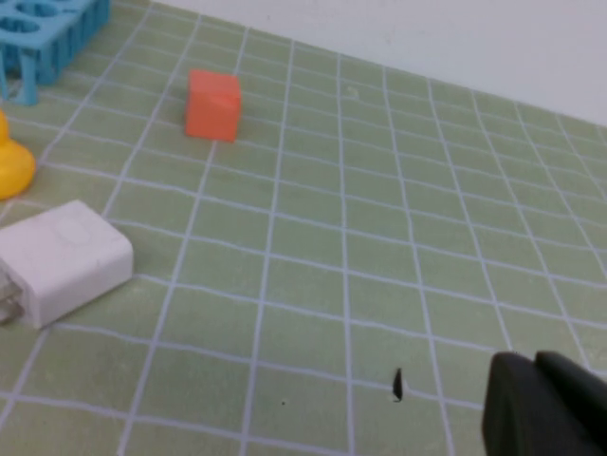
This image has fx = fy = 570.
Question: depth of the spot at column 178, row 264
Round it.
Answer: 13 in

Question: camera to the spot at column 18, row 29 distance pls
Round it.
Answer: 15 in

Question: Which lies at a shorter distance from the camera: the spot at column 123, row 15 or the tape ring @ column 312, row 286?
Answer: no tape ring in view

Question: Please report the distance between the lens and the rack @ column 46, row 32. Round it.
Answer: 15 in

